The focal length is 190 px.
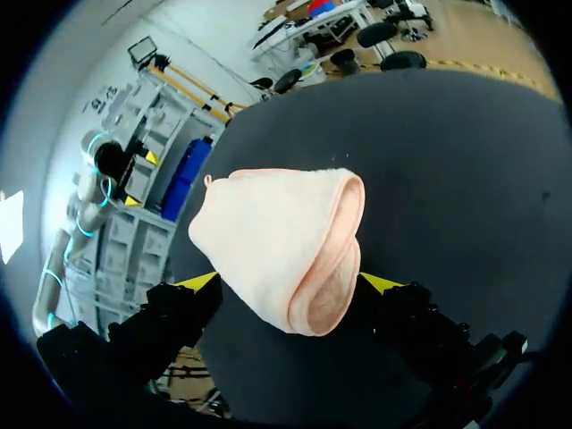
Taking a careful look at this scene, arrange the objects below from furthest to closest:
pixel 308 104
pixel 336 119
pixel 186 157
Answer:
pixel 186 157
pixel 308 104
pixel 336 119

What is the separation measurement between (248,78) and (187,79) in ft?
2.785

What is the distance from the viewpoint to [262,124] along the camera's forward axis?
0.466 meters

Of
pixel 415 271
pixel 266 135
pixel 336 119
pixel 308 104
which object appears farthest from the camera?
pixel 266 135

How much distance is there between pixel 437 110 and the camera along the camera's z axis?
16.1 centimetres

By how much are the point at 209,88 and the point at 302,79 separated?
1118 mm

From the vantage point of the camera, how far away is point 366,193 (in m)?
0.201

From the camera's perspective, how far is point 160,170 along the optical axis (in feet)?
5.839

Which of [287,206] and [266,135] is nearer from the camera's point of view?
[287,206]

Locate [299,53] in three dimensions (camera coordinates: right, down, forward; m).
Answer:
(0.138, -2.368, 2.053)

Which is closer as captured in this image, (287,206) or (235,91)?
(287,206)

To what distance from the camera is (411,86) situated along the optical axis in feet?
0.648

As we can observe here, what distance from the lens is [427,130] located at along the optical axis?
6.57 inches

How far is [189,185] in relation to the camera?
1.748 m

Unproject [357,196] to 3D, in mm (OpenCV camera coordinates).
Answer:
(70, -17, 188)

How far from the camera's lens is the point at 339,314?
0.157 m

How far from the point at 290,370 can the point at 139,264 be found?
2.252m

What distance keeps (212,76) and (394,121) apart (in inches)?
96.23

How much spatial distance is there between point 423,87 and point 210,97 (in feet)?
7.294

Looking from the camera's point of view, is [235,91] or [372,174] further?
[235,91]

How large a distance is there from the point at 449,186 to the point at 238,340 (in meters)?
0.355

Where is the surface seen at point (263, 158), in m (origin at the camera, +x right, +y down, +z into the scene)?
(-0.058, -0.115, 0.387)

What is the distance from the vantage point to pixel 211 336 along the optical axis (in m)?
0.298
